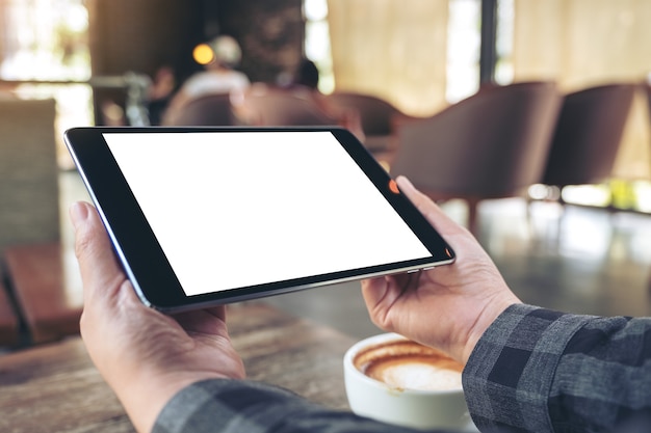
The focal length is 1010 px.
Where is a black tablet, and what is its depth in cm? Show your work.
Pixel: (246, 212)
Edge pixels: (90, 193), (443, 240)
Size in the image = √((443 - 90)² + (240 - 193)²) = 356 px
Real size ≈ 21.5 cm
Depth = focal length · real size / size in the image = 1010 · 21.5 / 356 = 61.0 cm
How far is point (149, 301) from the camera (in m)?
0.536
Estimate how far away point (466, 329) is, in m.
0.693
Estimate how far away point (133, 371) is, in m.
0.521
